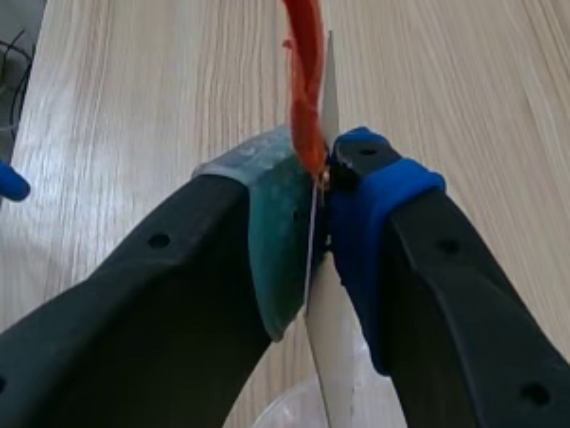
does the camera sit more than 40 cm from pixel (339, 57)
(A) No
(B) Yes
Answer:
B
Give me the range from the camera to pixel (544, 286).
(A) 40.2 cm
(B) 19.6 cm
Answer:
A
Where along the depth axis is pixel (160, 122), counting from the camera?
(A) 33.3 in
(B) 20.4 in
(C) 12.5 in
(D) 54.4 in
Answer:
B
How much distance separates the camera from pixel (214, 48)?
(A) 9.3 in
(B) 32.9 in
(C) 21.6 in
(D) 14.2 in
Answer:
C
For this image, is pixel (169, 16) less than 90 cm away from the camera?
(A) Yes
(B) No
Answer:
A
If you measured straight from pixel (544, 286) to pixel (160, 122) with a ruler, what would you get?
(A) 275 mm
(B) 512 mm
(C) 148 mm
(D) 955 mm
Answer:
A
